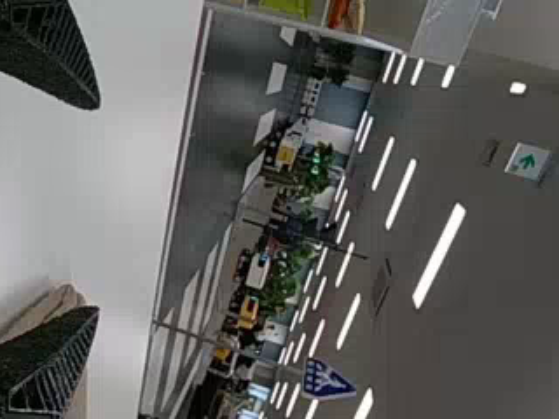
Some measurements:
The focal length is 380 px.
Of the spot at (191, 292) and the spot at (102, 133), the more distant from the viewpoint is the spot at (191, 292).
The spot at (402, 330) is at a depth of 4.74m.
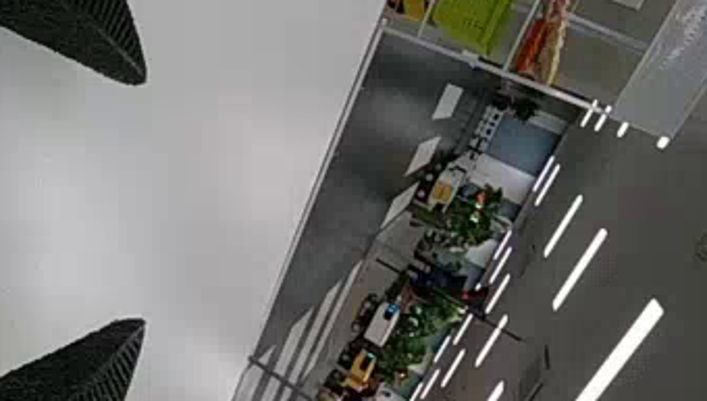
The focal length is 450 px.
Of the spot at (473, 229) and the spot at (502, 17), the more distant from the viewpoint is the spot at (473, 229).
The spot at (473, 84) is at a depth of 8.11m.
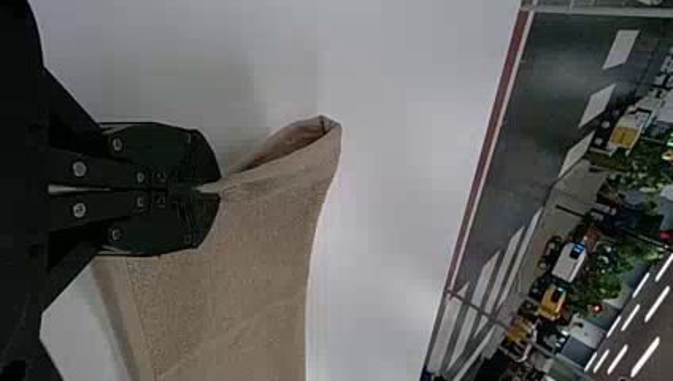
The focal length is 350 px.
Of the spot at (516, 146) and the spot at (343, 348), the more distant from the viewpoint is the spot at (516, 146).
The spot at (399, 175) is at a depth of 0.43m.
